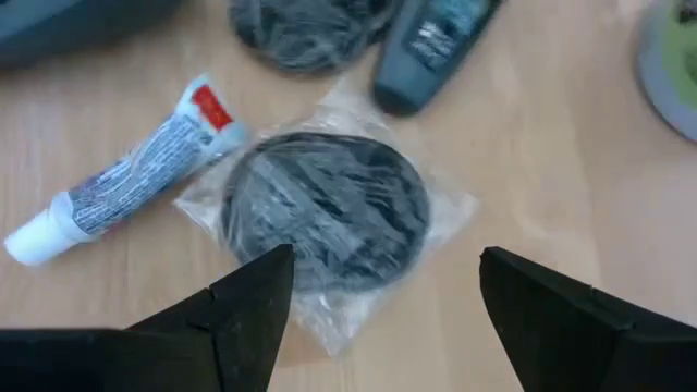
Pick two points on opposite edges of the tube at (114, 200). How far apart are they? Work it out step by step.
Real size ≈ 9.4 cm
Opposite edges: (38, 264), (225, 107)
Apparent size = sqrt((225 - 38)^2 + (264 - 107)^2) = 244 px
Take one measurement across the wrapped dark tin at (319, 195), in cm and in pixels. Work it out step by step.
Real size ≈ 9.5 cm
Opposite edges: (258, 136), (404, 278)
Apparent size = sqrt((404 - 258)^2 + (278 - 136)^2) = 204 px
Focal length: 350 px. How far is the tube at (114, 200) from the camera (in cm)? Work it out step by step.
Distance = focal length * real size / apparent size = 350 * 9.4 / 244 = 13.5 cm
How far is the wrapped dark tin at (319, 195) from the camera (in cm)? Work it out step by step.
Distance = focal length * real size / apparent size = 350 * 9.5 / 204 = 16.3 cm
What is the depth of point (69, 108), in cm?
15.7
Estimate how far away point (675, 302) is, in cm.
19.3
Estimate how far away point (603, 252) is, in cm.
19.0
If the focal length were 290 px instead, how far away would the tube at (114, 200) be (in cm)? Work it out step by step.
Distance = focal length * real size / apparent size = 290 * 9.4 / 244 = 11.2 cm
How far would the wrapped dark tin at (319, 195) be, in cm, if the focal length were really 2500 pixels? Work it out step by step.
Distance = focal length * real size / apparent size = 2500 * 9.5 / 204 = 116.4 cm
